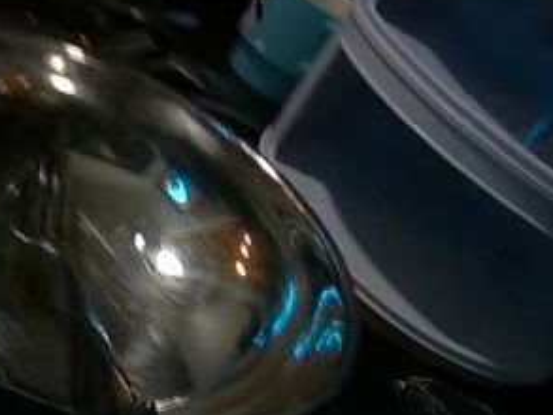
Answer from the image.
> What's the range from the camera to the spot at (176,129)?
~27.9 centimetres
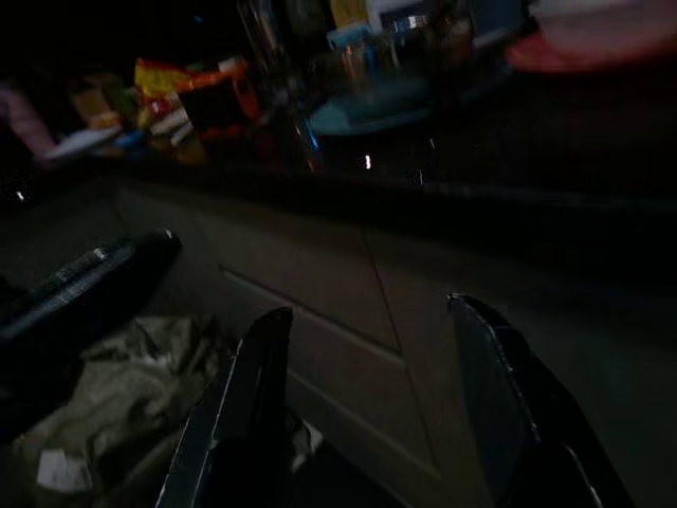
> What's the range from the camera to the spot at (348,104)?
~40.9 centimetres
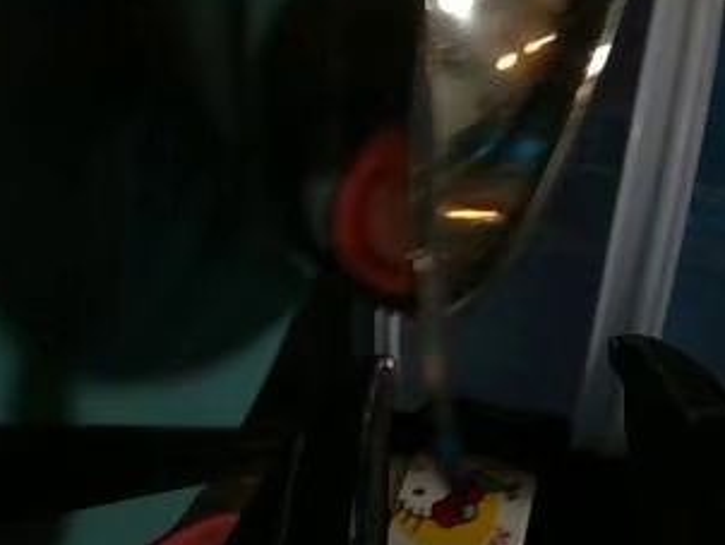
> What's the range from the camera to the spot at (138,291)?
~16.3 centimetres
